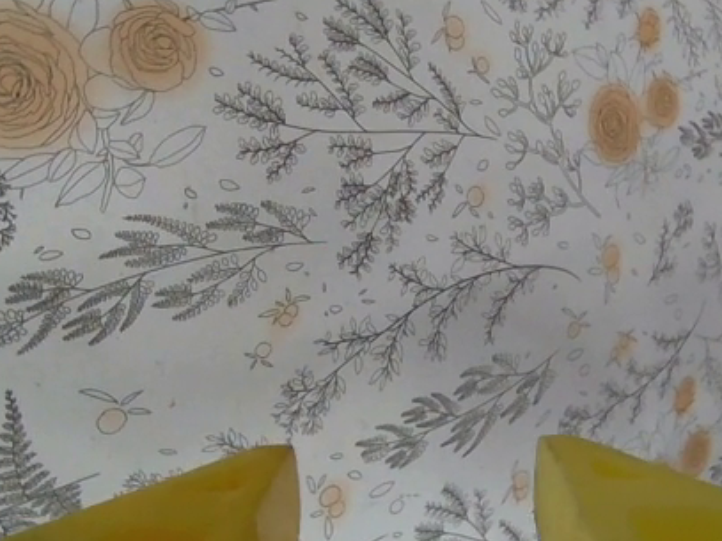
<question>Farther one, the spot at (345, 458) or the spot at (506, 469)?</question>
<answer>the spot at (506, 469)</answer>
<question>distance from camera to the spot at (373, 508)? Use centimeters.</question>
<answer>27.5cm</answer>
<question>depth from camera for the spot at (547, 325)
Use centimeters.</question>
<answer>31.7cm</answer>
